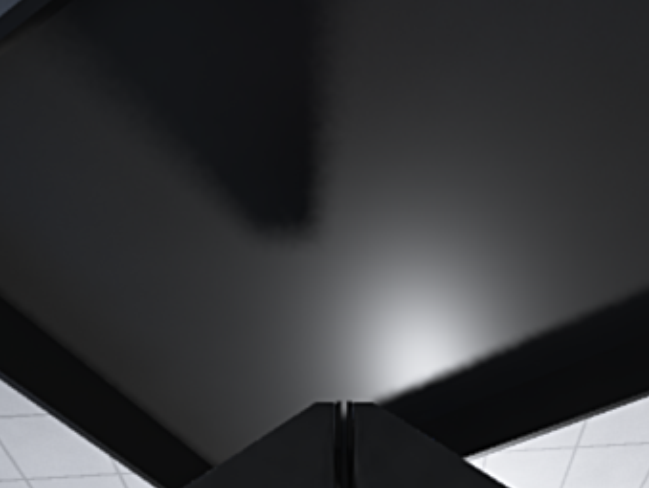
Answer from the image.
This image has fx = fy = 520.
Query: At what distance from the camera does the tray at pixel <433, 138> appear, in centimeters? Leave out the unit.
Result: 11.4
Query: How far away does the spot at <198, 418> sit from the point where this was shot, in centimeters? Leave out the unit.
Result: 15.8
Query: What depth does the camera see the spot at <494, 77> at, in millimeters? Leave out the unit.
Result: 107
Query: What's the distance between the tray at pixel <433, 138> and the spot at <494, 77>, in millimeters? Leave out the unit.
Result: 17
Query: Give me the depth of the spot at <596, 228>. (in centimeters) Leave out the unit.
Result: 12.5
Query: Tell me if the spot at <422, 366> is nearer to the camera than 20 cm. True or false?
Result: true
